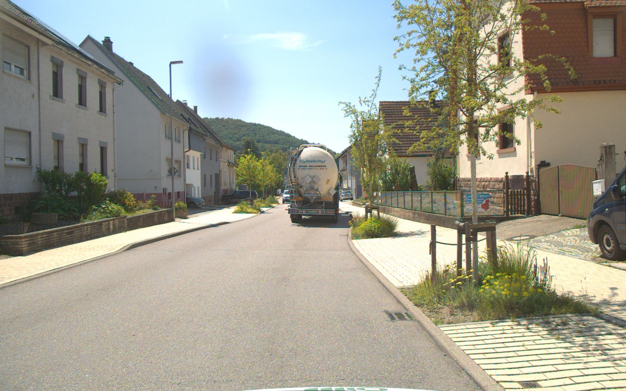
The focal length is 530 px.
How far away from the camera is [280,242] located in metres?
17.3

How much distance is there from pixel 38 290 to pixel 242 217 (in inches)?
951

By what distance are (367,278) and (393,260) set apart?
233cm

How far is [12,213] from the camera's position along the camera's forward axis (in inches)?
726

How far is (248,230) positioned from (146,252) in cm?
788

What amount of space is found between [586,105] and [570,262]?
10374mm

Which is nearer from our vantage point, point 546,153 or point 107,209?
point 546,153

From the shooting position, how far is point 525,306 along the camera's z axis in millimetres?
6483

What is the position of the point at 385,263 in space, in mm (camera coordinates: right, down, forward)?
(1494, 1498, 11586)

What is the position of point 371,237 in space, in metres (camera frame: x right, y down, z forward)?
(1.89, 1.51, 18.56)

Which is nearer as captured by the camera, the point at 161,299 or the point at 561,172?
the point at 161,299

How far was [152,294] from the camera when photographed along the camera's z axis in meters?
8.26

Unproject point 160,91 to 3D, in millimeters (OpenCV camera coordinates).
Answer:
(-15372, -9407, 51238)

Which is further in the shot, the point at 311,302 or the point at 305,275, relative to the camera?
the point at 305,275

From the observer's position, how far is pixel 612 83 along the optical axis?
17.7m

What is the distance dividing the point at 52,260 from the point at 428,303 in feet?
30.7

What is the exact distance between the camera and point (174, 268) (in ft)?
36.9

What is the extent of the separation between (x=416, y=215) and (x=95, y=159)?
15.9 meters

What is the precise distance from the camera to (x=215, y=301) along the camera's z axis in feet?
25.2

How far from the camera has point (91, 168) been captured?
83.3 ft

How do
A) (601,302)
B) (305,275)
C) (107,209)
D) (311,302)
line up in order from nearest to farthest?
(601,302) → (311,302) → (305,275) → (107,209)

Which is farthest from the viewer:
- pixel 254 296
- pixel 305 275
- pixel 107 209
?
pixel 107 209

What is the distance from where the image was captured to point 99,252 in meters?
14.4
